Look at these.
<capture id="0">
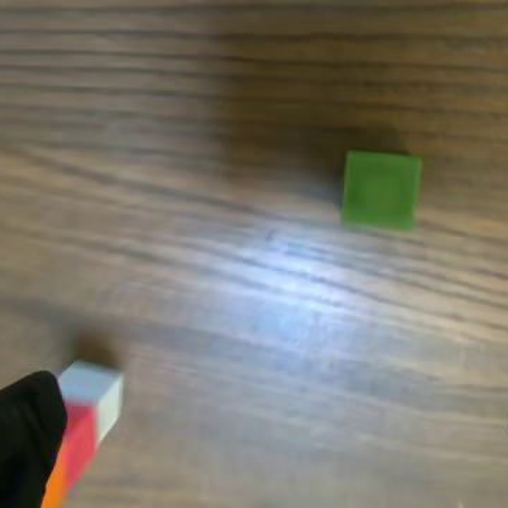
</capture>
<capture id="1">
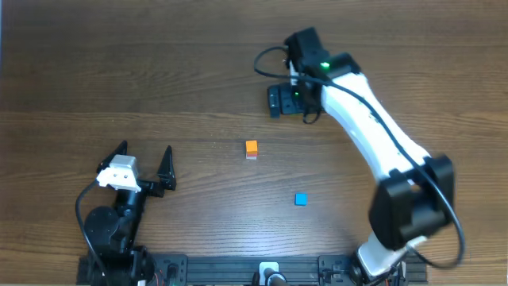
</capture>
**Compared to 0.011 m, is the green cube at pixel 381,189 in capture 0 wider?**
yes

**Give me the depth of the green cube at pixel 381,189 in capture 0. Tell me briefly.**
It's about 0.167 m away.

